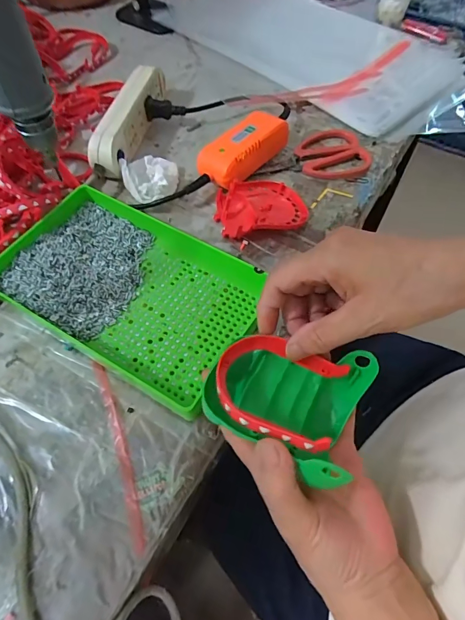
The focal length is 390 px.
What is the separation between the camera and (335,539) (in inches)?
8.92

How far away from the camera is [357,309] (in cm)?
22.8

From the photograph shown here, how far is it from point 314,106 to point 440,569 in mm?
536

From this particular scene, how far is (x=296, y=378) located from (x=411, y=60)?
1.886ft

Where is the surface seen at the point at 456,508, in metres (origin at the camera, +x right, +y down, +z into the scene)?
(0.150, 0.133, 0.261)

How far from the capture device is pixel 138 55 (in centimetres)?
63.2

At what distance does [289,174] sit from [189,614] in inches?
28.08

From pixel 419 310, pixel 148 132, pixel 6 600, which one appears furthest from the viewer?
pixel 148 132

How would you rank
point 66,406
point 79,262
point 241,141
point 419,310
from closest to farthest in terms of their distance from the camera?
1. point 419,310
2. point 66,406
3. point 79,262
4. point 241,141

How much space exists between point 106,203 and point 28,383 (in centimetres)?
19.7

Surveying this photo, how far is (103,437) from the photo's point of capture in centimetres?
32.1

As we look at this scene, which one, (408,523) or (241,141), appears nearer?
(408,523)

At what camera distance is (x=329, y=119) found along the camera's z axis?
1.758ft

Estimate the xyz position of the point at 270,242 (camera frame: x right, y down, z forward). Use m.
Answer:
(0.041, -0.073, 0.425)

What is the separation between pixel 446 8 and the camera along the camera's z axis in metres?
1.69

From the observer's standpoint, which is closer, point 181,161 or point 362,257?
point 362,257

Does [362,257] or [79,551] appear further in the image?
[79,551]

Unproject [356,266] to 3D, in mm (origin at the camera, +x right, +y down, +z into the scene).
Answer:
(70, -25, 222)

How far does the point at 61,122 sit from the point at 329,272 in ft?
1.56

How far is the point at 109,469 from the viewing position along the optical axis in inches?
12.18

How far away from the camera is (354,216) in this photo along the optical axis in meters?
0.45

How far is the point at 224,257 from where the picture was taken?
0.37 meters

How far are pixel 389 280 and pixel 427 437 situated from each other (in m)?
0.18
